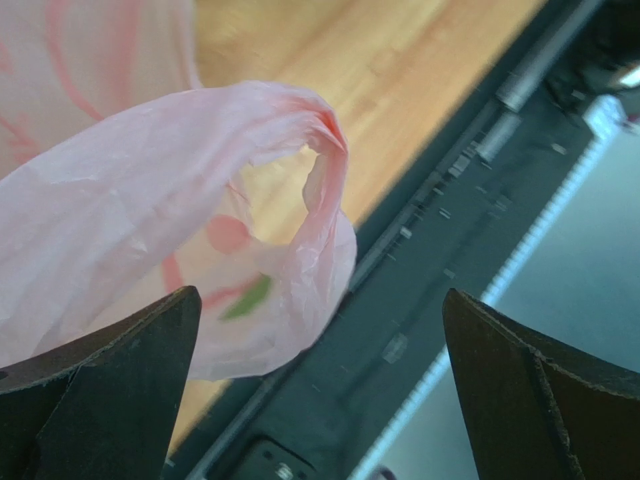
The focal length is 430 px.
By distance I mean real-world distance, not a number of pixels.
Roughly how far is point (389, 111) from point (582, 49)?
0.746 feet

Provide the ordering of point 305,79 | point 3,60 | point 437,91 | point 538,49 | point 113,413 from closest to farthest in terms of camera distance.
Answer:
point 113,413 < point 3,60 < point 305,79 < point 437,91 < point 538,49

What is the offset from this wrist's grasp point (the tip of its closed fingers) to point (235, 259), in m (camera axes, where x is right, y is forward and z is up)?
(-0.062, 0.167, 0.006)

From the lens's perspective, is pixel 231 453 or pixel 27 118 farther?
pixel 231 453

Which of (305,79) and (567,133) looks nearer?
(305,79)

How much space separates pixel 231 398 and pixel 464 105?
12.52 inches

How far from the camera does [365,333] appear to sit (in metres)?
0.37

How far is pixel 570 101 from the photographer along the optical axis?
0.43 meters

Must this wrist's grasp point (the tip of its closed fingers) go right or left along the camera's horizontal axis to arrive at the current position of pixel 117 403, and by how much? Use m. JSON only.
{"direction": "left", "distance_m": 0.043}

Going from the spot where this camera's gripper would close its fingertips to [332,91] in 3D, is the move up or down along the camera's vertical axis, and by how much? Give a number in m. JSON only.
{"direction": "up", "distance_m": 0.134}

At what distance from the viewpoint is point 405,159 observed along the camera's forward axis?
36.8 centimetres

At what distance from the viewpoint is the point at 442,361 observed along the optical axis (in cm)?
41.0

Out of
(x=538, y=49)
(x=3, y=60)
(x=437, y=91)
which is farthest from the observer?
(x=538, y=49)

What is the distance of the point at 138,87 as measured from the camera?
0.28 meters

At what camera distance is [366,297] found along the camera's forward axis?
1.209ft

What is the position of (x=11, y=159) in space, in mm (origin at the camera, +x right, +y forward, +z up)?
(-183, 256, 48)

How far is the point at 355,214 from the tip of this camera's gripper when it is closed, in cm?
21.3

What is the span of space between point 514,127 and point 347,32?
0.19m

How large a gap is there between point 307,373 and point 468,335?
0.823 ft

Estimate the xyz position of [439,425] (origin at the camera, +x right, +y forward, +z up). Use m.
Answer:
(0.117, 0.421, -0.182)

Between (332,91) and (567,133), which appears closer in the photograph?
(332,91)

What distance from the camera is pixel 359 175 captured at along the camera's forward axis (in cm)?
35.1

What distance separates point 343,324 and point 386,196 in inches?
4.48

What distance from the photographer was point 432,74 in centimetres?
36.7

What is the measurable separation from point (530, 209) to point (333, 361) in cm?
24.8

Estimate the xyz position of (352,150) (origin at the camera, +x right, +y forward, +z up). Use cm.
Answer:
(2.6, 34.6, 7.1)

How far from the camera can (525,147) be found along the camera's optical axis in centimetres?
41.7
